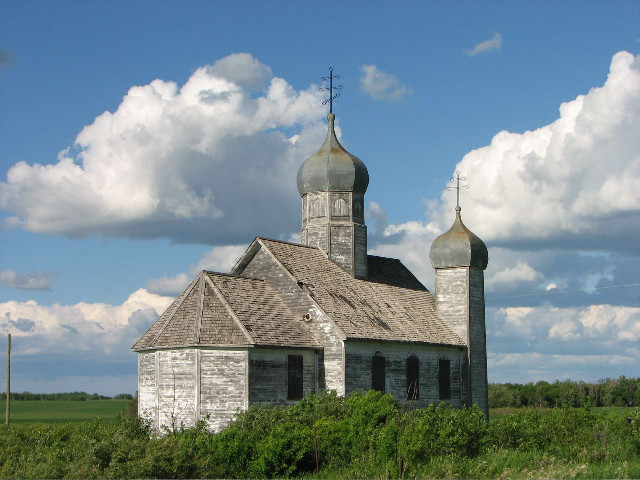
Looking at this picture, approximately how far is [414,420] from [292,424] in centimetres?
368

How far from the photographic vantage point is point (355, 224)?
35.9m

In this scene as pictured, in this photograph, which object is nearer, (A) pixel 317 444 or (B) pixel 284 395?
(A) pixel 317 444

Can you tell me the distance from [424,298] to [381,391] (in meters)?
8.91

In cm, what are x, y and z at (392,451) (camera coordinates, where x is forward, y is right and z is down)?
(2084, 185, 542)

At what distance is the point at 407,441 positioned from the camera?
68.1 feet

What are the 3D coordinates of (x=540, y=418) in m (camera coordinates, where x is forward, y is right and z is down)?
(25.86, 7.01, 5.69)

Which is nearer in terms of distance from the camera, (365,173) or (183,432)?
(183,432)

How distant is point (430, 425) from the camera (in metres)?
22.5

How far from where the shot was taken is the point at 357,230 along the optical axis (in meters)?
35.9

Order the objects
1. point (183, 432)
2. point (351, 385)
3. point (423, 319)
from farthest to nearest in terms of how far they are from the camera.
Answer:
point (423, 319), point (351, 385), point (183, 432)

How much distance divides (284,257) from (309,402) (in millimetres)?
7083

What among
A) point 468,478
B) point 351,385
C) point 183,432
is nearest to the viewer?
point 468,478

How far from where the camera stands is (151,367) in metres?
29.4

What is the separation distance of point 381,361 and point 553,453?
8.69 m

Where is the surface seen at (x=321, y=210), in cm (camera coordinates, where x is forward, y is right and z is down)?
(3612, 8, -130)

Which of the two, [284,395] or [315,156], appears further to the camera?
[315,156]

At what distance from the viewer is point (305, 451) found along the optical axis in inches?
892

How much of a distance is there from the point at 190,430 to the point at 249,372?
2.76 m

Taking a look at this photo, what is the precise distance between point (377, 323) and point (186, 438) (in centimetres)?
1034

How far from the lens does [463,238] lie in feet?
123

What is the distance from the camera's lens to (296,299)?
30.5 metres

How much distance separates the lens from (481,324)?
121ft
